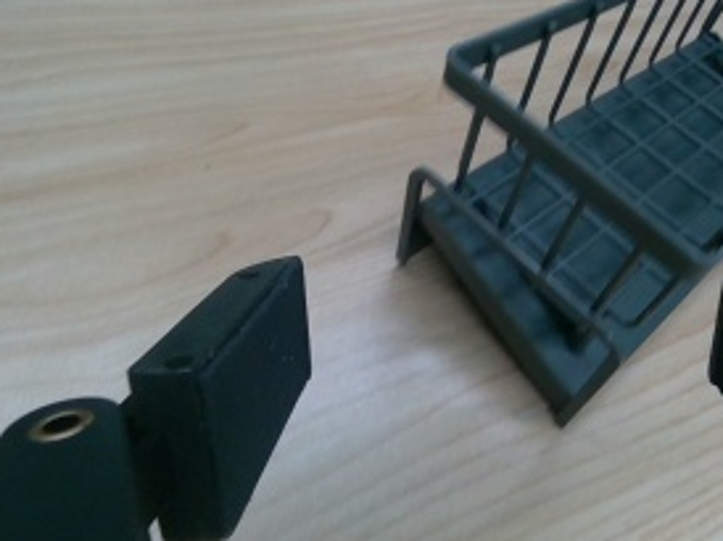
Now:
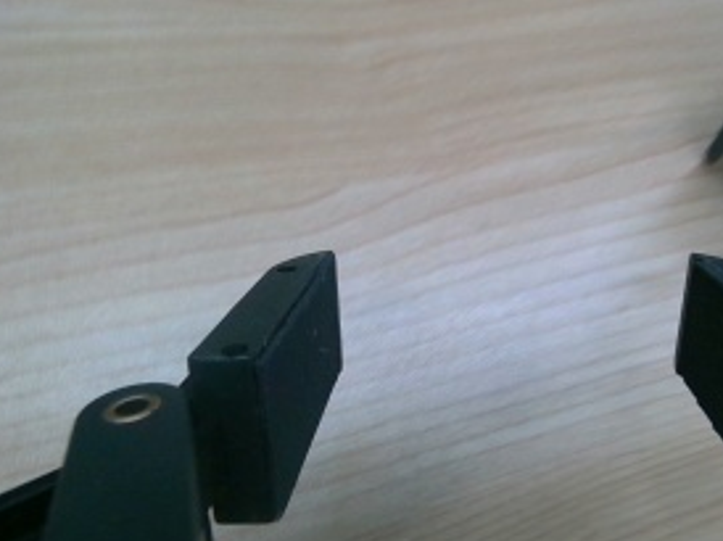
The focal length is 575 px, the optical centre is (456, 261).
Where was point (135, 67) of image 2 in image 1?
out of view
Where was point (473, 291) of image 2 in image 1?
out of view
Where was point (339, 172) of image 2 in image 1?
hidden
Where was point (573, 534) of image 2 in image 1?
out of view
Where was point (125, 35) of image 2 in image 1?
out of view
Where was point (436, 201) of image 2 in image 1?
hidden
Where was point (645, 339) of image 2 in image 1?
out of view
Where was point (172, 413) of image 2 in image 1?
on the gripper
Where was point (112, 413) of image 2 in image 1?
on the gripper
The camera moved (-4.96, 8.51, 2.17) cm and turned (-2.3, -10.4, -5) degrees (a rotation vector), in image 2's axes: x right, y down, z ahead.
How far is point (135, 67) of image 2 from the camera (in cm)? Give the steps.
In image 1: out of view, so can't triangulate
Estimated depth: about 17.8 cm
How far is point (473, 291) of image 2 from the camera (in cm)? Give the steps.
In image 1: out of view, so can't triangulate
Estimated depth: about 15.2 cm
